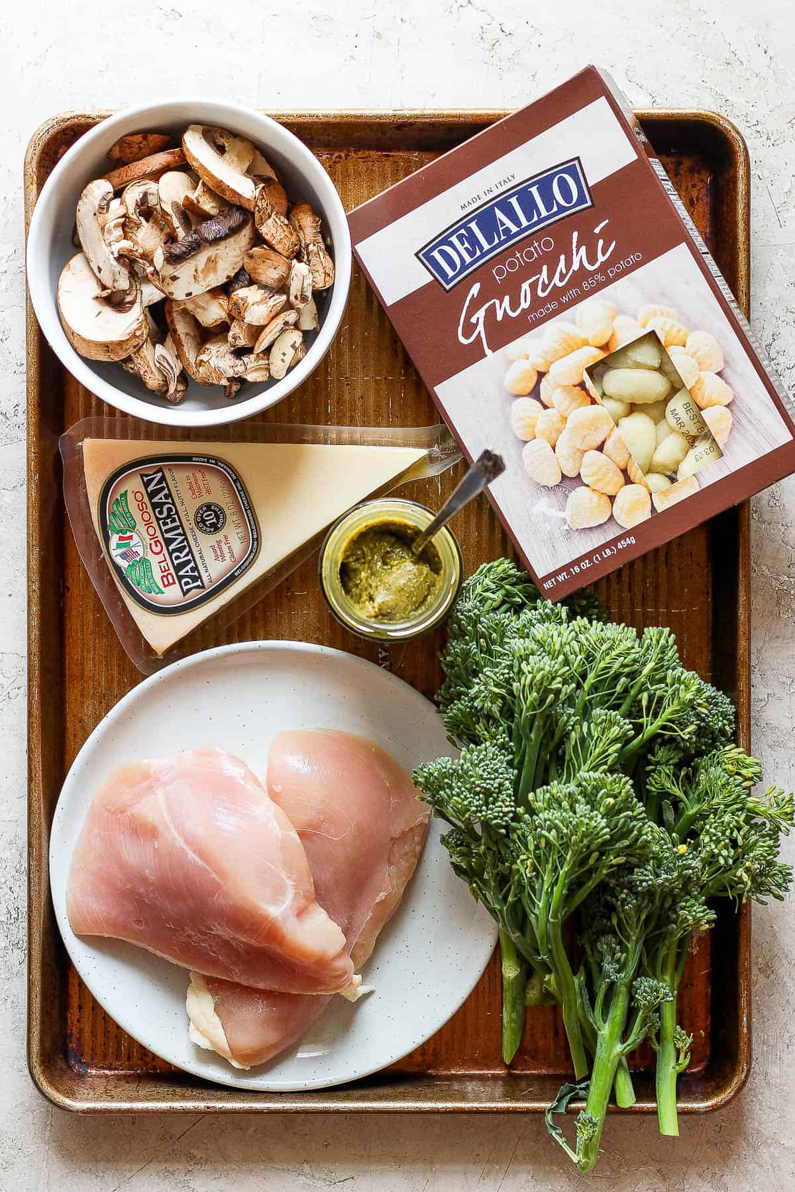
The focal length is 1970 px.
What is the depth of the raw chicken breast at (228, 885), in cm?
84.4
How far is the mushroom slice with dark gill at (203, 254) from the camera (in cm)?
81.0
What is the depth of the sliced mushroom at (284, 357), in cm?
81.8
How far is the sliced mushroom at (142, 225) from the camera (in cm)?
80.7
